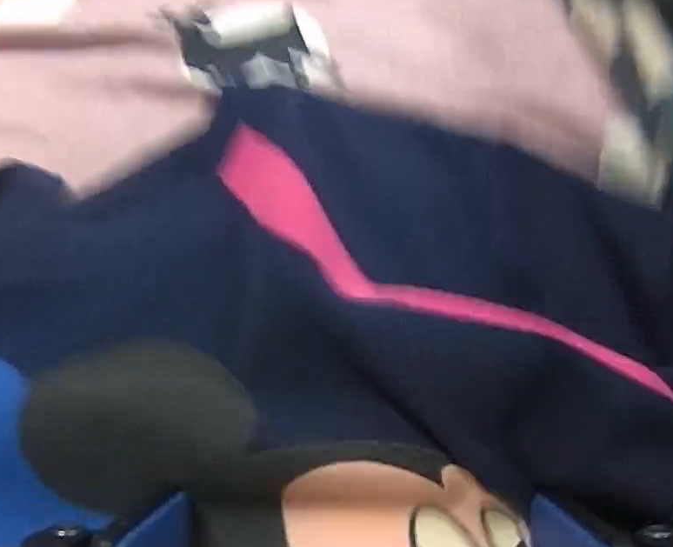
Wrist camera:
The z-distance from the camera to the spot at pixel (356, 38) is 290 millimeters.
The z-distance from the camera to the spot at pixel (629, 6) is 191 millimeters.
The z-distance from the camera to the spot at pixel (323, 52) is 282 millimeters.
The z-distance from the camera to the spot at pixel (59, 53) is 306 millimeters.
The z-distance from the camera to the spot at pixel (610, 123) is 215 millimeters.
The z-distance from the camera to the spot at pixel (607, 61) is 213 millimeters.
